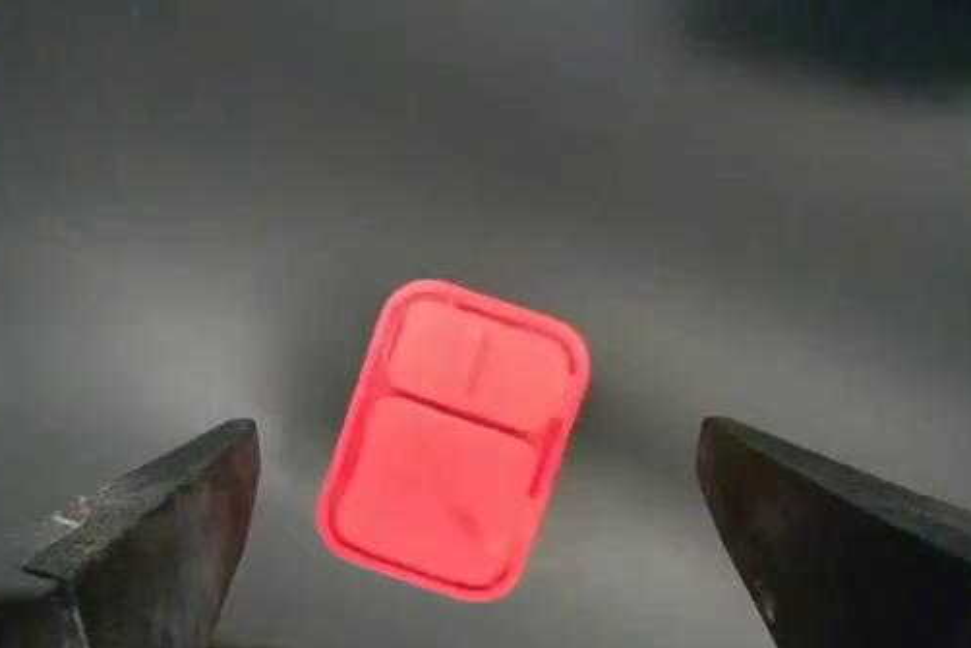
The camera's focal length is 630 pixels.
Q: how far till the fingertips are even with the red boxy container at (472, 376)
[A] 1.5 inches
[B] 2.5 inches
[C] 6.7 inches
[D] 4.1 inches
A: [A] 1.5 inches
